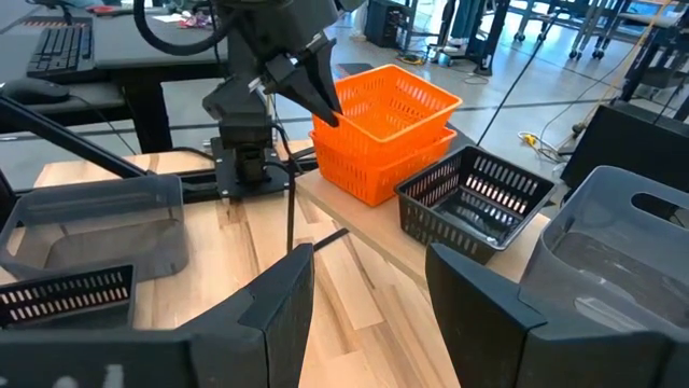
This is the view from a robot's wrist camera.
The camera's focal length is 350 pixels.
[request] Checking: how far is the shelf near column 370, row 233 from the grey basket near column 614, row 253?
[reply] approximately 0.264 m
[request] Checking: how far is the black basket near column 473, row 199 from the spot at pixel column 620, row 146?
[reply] approximately 2.155 m
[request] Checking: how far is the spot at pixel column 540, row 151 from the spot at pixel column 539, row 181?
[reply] approximately 2.745 m
